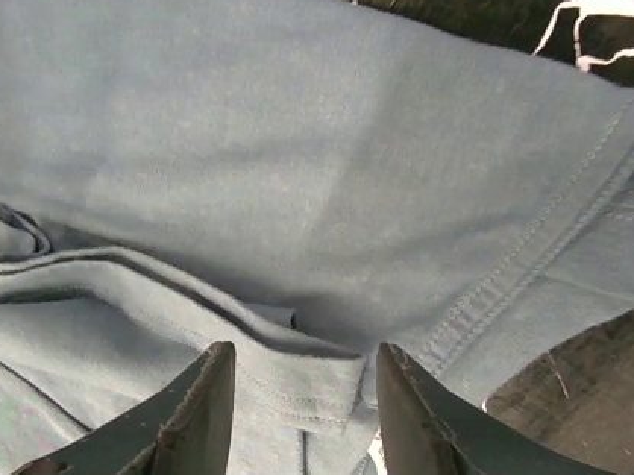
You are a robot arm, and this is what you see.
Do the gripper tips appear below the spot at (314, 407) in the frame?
No.
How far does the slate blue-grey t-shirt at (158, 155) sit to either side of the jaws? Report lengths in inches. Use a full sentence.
The left-right offset of the slate blue-grey t-shirt at (158, 155) with respect to the end effector is 2.0 inches left.
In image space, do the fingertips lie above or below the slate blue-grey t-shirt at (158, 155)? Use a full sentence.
The fingertips appear below the slate blue-grey t-shirt at (158, 155) in the frame.
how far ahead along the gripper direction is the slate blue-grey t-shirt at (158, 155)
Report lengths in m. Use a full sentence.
The axial distance from the jaws to the slate blue-grey t-shirt at (158, 155) is 0.080 metres.
